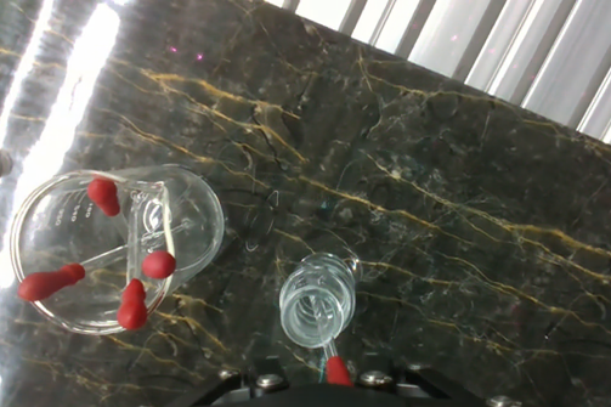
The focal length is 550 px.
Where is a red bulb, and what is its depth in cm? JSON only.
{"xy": [159, 265], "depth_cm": 25.6}
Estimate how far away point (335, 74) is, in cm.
36.3
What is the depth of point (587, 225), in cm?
36.2
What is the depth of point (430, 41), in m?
0.36
